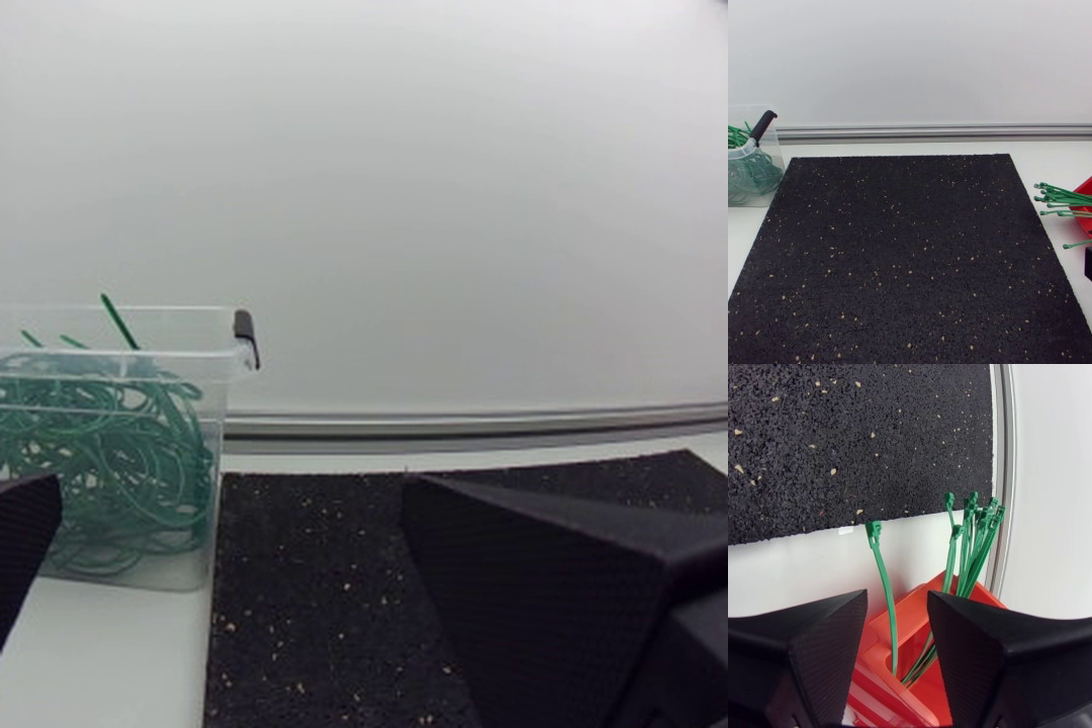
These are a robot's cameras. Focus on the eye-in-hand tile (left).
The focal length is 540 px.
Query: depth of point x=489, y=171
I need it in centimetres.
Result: 63.3 cm, roughly.
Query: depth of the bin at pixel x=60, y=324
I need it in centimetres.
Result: 42.4 cm, roughly.
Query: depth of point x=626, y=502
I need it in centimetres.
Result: 50.3 cm, roughly.
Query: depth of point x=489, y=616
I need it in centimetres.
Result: 8.1 cm, roughly.
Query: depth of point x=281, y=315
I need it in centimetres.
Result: 61.8 cm, roughly.
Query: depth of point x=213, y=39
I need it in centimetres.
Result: 52.1 cm, roughly.
